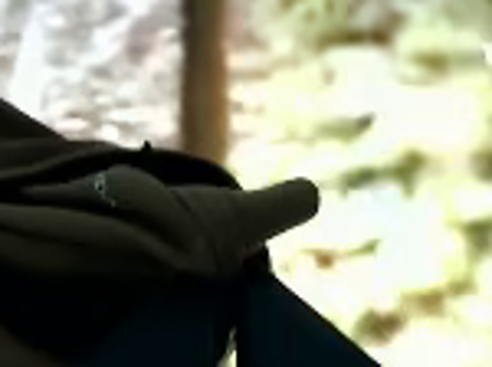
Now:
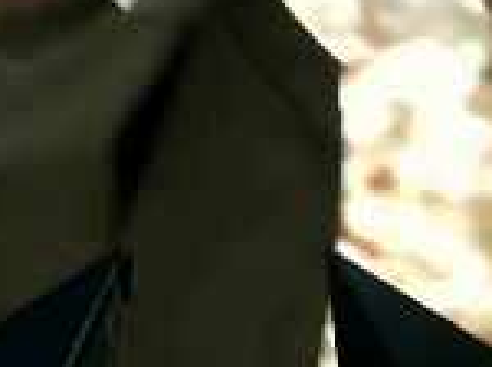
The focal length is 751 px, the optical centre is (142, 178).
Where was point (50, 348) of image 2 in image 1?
on the gripper
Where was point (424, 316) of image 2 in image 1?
on the gripper
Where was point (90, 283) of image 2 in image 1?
on the gripper
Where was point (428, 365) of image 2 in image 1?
on the gripper
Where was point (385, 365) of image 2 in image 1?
on the gripper
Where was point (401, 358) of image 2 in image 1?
on the gripper
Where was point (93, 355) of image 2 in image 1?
on the gripper
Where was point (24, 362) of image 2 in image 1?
on the gripper
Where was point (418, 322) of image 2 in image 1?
on the gripper
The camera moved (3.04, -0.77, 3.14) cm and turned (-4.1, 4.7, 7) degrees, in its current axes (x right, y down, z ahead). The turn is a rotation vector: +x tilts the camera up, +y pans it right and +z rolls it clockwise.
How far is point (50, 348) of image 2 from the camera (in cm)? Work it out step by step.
Same point in image 1: it moves with the camera, so can't triangulate
Depth by eye ≈ 11.7 cm
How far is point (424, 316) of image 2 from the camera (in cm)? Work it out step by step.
Same point in image 1: it moves with the camera, so can't triangulate
Depth by eye ≈ 12.8 cm
